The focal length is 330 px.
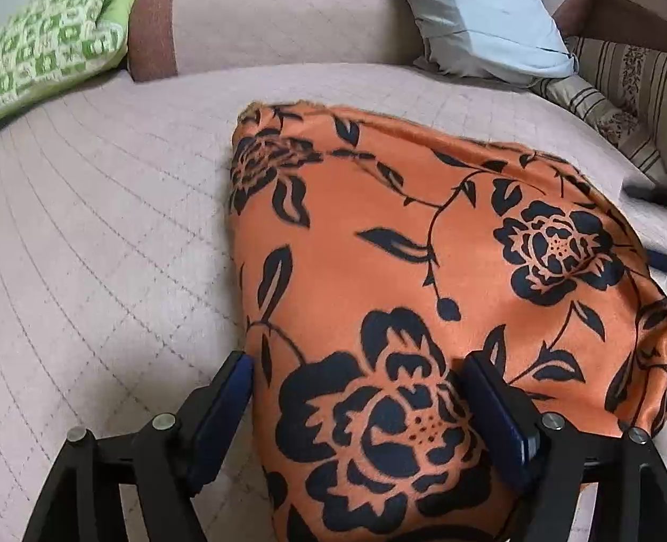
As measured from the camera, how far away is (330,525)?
7.1cm

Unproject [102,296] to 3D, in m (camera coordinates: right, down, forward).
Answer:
(-0.150, 0.016, 0.174)

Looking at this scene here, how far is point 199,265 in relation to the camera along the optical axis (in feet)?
0.65

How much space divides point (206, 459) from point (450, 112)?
1.428ft

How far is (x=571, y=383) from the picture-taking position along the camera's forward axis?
0.10 meters

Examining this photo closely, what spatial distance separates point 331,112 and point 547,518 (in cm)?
23.2

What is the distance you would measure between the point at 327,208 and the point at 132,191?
0.20 m

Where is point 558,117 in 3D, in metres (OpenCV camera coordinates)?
(0.406, -0.283, 0.450)

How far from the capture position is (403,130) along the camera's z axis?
204mm

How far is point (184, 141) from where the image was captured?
0.29m

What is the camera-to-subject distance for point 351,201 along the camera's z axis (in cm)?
14.3

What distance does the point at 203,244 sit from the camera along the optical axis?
0.682 feet

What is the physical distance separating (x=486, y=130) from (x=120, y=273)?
411 millimetres

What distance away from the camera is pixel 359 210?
139 millimetres

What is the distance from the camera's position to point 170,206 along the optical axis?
227mm

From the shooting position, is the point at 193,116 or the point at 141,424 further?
the point at 193,116

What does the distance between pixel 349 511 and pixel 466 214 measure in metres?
0.14

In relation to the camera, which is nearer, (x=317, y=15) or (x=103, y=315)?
(x=103, y=315)

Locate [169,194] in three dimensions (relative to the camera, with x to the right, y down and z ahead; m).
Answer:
(-0.132, -0.061, 0.236)

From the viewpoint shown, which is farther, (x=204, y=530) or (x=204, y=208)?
(x=204, y=208)

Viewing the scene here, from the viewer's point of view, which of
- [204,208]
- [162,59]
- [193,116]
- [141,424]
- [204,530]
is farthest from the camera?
[162,59]

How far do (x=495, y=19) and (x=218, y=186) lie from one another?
1.728 ft

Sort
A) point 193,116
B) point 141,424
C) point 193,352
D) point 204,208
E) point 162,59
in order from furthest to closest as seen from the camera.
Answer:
point 162,59 → point 193,116 → point 204,208 → point 193,352 → point 141,424
